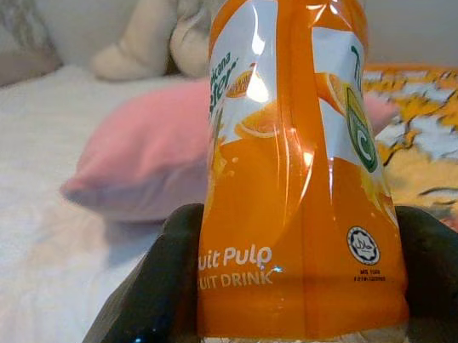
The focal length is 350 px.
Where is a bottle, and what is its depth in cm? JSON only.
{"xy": [298, 174], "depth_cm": 6.8}
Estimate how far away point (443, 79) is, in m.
1.06
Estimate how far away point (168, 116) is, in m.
0.38
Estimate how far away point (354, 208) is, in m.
0.07
